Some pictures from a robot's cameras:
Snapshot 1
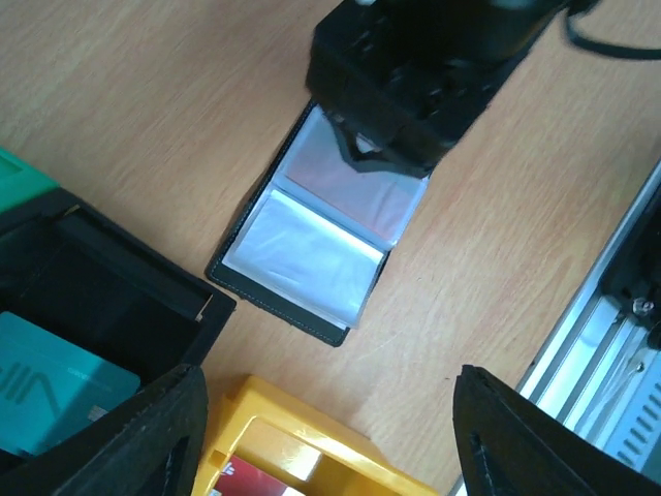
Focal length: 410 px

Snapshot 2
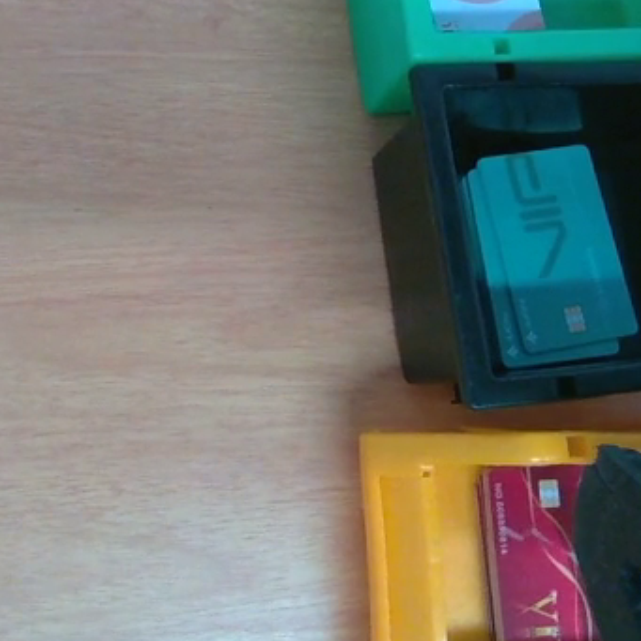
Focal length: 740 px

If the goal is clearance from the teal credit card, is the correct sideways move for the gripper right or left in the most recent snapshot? Left.
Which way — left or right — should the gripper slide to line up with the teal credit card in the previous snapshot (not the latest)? Left.
